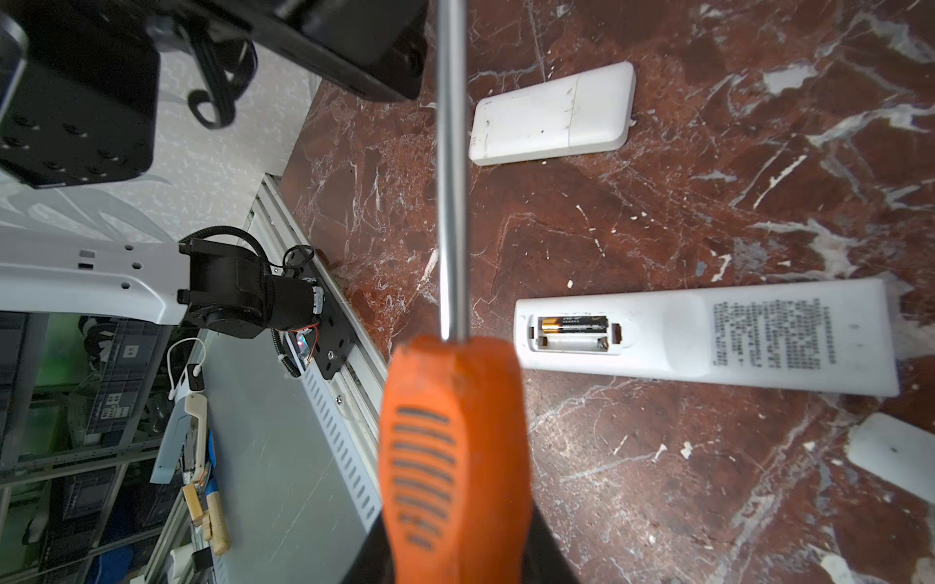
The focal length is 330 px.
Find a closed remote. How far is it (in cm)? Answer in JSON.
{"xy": [551, 113], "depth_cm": 25.0}
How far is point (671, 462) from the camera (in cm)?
19.6
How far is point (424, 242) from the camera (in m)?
0.343
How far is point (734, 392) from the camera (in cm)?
18.3
